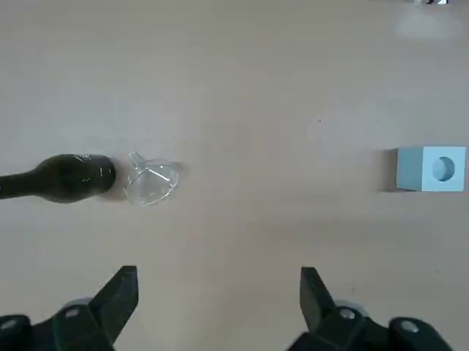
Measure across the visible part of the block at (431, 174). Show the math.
Actual span: about 9.0 cm
Edge pixels: (431, 146), (431, 191)
Span in the image = 191 - 146 = 45 px
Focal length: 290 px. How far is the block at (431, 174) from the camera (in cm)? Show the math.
Distance = focal length * actual span / span in the image = 290 * 9.0 / 45 = 58.0 cm
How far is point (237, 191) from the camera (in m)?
0.627
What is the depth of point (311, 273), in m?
0.130
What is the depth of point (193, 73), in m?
0.603
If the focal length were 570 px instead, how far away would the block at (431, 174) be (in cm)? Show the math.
Distance = focal length * actual span / span in the image = 570 * 9.0 / 45 = 114.0 cm
